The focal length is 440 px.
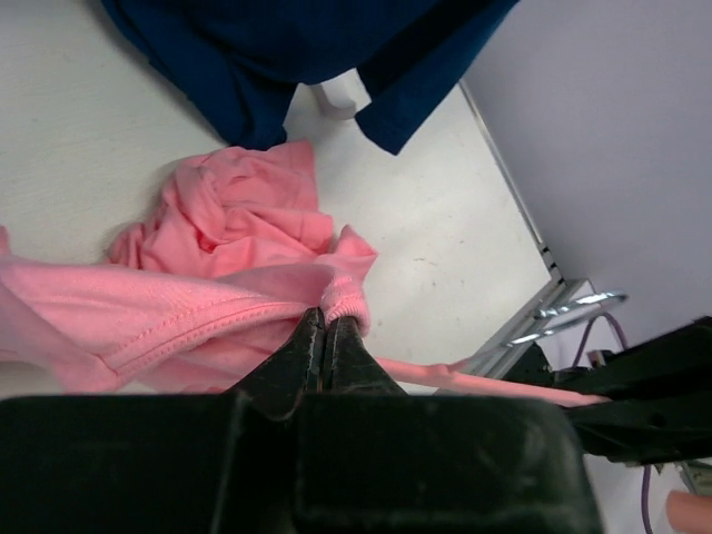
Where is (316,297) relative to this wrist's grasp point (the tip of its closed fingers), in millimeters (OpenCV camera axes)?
(-7, -7, 18)

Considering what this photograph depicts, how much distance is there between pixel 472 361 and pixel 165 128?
0.435m

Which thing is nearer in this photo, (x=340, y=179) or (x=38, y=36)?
(x=38, y=36)

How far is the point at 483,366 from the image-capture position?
0.575 meters

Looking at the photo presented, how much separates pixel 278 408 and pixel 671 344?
0.270 meters

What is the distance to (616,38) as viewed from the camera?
0.549 meters

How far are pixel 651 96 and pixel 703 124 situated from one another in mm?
68

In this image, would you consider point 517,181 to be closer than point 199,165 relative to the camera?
No

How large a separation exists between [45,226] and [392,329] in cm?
34.3

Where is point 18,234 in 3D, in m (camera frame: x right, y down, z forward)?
(-0.247, -0.028, 0.323)

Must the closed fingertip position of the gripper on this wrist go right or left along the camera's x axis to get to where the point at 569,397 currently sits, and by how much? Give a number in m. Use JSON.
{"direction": "right", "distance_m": 0.141}

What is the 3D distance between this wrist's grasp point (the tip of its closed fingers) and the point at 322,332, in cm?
2.8

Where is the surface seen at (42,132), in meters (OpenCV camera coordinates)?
(-0.244, -0.110, 0.345)

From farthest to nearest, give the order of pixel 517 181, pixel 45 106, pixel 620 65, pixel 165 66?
pixel 517 181 > pixel 620 65 > pixel 165 66 > pixel 45 106

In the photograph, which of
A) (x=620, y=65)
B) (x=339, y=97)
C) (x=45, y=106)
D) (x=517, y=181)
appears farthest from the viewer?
(x=517, y=181)

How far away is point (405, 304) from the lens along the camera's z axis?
51.3cm

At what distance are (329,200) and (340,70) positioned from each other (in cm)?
14.8

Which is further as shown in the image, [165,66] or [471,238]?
[471,238]

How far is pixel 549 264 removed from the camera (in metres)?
0.717

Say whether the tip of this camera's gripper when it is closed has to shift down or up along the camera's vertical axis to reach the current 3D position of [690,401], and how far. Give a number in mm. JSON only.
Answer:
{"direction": "down", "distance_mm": 55}

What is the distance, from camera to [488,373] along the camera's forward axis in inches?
22.68

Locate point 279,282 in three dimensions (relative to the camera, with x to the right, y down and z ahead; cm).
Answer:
(-2.8, 0.5, 18.4)

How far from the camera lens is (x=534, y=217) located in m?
0.733

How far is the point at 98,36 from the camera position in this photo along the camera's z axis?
38.2 centimetres

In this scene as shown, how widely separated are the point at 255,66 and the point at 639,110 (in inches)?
19.66

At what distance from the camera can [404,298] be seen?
1.690ft

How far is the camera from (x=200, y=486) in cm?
3.4
